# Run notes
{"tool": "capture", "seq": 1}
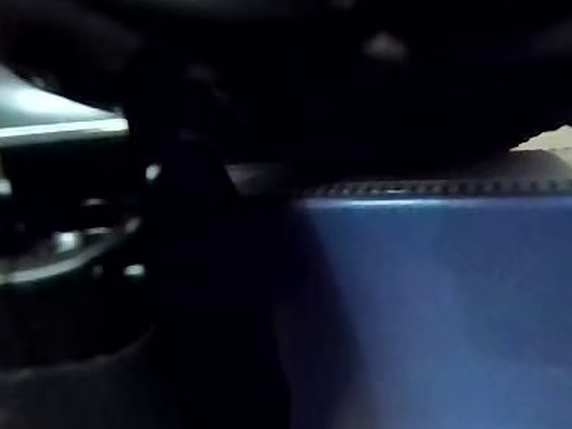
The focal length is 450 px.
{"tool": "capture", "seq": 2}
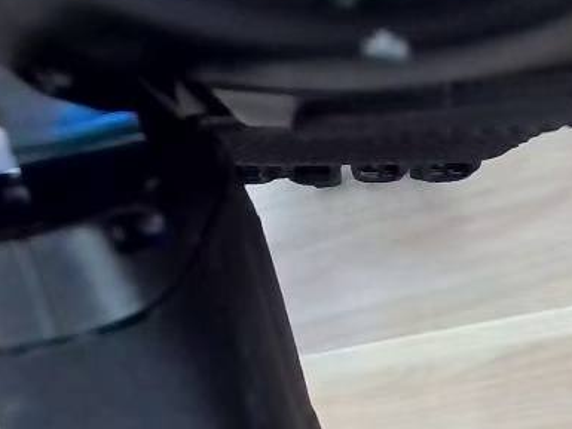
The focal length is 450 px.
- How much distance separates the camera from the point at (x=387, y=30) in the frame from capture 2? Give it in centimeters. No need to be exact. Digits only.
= 5
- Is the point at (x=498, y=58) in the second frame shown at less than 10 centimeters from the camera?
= yes
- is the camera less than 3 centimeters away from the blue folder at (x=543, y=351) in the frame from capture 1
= no
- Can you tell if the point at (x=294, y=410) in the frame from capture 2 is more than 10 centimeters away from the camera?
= no
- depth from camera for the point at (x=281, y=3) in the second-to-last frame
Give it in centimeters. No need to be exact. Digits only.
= 5
